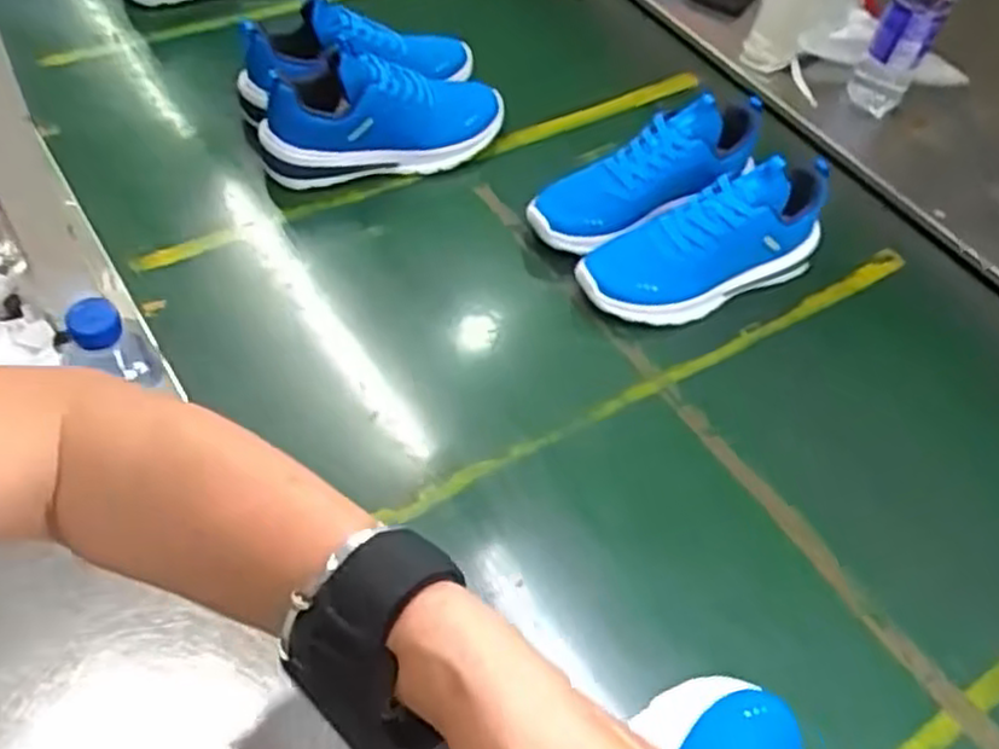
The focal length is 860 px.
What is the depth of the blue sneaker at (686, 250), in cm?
82.1
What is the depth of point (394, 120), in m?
0.828
